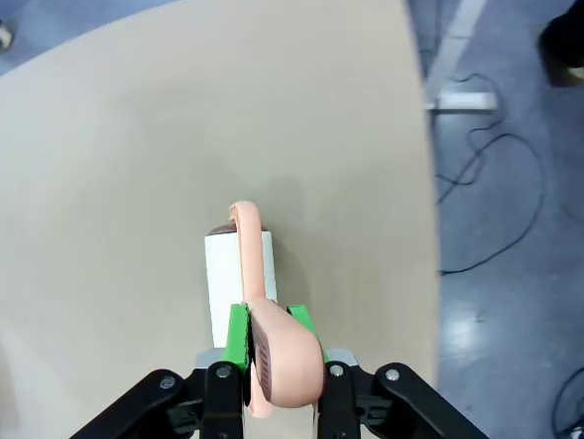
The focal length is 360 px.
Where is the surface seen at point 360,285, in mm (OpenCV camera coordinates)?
(48, 46, 247)

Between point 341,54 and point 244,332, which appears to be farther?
point 341,54

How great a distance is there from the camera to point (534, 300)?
0.862 m

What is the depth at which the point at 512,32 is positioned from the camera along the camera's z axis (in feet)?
3.020

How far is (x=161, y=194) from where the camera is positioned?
275 millimetres

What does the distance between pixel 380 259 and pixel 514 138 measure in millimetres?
924

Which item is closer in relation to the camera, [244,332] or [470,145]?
[244,332]

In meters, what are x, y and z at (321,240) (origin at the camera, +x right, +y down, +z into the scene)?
(0.021, 0.015, 0.253)

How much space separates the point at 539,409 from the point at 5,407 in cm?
131.4

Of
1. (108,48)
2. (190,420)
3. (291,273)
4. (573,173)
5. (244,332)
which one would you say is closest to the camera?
(190,420)

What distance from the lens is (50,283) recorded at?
28.9 centimetres

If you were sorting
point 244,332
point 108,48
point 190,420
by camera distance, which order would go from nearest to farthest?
point 190,420
point 244,332
point 108,48

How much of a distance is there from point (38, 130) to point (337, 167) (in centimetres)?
30.9

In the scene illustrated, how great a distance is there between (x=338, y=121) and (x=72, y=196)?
0.244m

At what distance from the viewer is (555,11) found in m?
0.897

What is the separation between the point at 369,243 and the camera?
0.248 m

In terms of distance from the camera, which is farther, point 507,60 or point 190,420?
point 507,60

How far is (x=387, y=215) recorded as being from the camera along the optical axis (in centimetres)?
24.7

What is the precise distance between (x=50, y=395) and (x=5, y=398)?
0.100 m

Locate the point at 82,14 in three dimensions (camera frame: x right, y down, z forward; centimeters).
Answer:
(-92.9, -92.4, 123.0)

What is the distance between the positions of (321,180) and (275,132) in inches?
1.99

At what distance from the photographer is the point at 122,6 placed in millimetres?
1203

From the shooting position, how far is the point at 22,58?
1.282m
